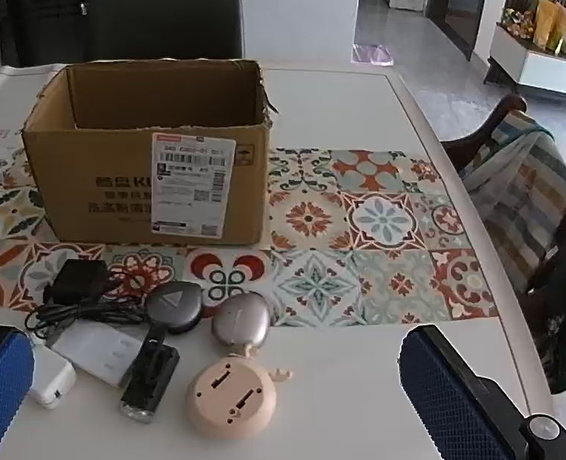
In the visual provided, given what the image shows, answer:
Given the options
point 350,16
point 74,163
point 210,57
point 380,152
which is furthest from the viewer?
point 350,16

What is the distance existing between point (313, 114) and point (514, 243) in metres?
0.364

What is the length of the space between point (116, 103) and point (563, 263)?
0.571 metres

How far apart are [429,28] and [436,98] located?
1.273 meters

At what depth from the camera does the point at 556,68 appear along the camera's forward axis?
2.118 metres

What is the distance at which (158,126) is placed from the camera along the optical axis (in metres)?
0.534

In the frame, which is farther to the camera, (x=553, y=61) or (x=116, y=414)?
(x=553, y=61)

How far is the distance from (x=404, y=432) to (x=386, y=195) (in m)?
0.310

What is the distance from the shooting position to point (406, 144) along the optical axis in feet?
2.196

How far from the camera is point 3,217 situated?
49.6 centimetres

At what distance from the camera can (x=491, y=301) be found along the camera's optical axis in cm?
46.8

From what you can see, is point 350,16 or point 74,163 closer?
point 74,163

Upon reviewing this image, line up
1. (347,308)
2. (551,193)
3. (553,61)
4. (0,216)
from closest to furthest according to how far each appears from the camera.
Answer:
(347,308) → (0,216) → (551,193) → (553,61)

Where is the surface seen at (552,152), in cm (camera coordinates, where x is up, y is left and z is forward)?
(10.1, -38.5, 56.3)

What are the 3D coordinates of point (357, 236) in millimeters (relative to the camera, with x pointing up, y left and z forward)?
(-8, -86, 524)

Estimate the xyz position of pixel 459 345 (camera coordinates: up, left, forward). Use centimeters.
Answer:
(-11.6, -17.8, 42.6)

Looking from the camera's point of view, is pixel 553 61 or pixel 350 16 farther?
pixel 553 61

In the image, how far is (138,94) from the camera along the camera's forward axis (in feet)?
1.648

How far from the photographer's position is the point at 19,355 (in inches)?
3.77

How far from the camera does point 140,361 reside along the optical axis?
0.358 metres

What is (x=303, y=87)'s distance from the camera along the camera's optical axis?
77.2 centimetres

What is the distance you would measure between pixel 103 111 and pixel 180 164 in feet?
0.599

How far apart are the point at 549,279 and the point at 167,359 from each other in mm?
449
